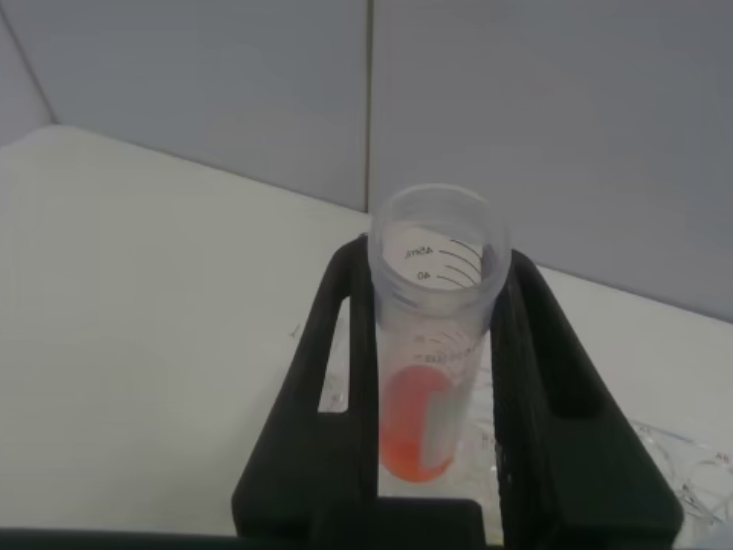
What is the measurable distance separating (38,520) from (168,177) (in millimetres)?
336

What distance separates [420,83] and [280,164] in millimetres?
174

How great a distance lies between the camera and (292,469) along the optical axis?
0.234ft

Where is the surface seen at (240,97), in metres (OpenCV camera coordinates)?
(-0.114, -0.162, 0.457)

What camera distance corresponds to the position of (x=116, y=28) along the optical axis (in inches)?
18.23

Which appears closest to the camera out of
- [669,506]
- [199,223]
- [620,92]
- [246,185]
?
[669,506]

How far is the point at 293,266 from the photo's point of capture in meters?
0.427

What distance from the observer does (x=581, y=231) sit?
1.298ft

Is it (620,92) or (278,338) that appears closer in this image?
(620,92)

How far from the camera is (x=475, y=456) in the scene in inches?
11.74

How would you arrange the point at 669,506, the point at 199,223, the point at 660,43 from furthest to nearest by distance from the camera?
the point at 199,223
the point at 660,43
the point at 669,506

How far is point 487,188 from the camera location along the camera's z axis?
16.06 inches

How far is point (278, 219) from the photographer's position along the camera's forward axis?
47.3 cm

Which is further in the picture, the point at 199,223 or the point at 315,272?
the point at 199,223

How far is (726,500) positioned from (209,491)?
311 mm

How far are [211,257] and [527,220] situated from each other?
27.1cm

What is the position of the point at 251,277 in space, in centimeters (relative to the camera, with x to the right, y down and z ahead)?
(-9.5, 0.2, 41.7)

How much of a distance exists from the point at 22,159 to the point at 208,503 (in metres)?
0.443

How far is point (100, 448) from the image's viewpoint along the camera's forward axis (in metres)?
0.309

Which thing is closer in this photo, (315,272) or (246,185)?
(315,272)

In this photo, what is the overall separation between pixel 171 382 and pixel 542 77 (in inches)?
12.92

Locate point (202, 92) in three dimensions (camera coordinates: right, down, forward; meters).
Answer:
(-0.153, -0.171, 0.471)

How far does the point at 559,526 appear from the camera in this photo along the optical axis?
61 mm
